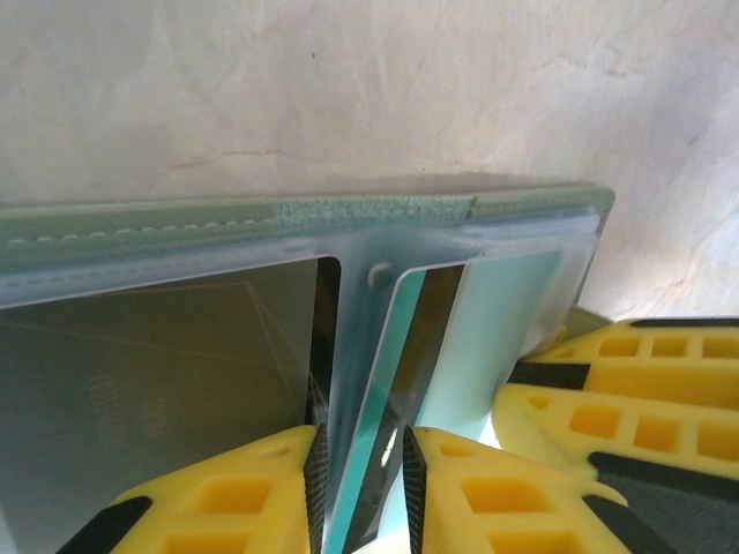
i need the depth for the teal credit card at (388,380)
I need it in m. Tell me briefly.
Looking through the camera, the teal credit card at (388,380) is about 0.097 m away.
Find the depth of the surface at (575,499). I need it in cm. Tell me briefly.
The surface at (575,499) sits 6.2 cm from the camera.
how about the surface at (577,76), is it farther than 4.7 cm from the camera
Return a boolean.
true
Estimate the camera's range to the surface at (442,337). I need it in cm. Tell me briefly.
In this image, the depth of the surface at (442,337) is roughly 9.9 cm.
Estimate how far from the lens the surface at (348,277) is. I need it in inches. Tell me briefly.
The range from the camera to the surface at (348,277) is 3.3 in.
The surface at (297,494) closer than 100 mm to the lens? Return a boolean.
true
